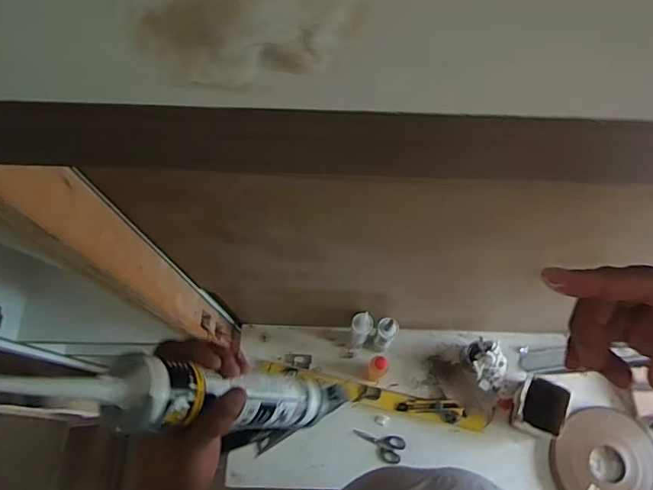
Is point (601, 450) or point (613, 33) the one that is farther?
point (601, 450)

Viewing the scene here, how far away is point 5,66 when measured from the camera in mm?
392

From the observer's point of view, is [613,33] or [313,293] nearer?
[613,33]

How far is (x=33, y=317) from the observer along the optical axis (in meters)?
1.142

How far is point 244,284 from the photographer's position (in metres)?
0.971

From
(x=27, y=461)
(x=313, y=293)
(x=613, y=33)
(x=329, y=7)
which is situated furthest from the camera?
(x=27, y=461)

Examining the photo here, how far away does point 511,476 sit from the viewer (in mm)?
1153

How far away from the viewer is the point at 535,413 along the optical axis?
45.15 inches

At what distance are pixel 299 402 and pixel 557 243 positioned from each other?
456mm

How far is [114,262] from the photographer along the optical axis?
0.632m

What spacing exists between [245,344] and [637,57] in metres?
1.067

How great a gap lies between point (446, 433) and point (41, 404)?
1.455 m

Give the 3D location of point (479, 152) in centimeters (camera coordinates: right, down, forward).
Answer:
(22.4, -13.5, 68.7)

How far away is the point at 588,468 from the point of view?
45.38 inches

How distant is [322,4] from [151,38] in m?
0.110

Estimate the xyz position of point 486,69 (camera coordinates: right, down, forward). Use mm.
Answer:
(224, -246, 656)

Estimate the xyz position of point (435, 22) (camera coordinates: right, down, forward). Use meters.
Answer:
(0.148, -0.299, 0.634)

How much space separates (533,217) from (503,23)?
0.900 feet

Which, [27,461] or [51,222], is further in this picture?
[27,461]

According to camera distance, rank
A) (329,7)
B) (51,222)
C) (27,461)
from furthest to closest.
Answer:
(27,461), (51,222), (329,7)

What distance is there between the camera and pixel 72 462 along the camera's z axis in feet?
5.002

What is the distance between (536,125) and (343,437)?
0.877m

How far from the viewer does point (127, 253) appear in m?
0.666
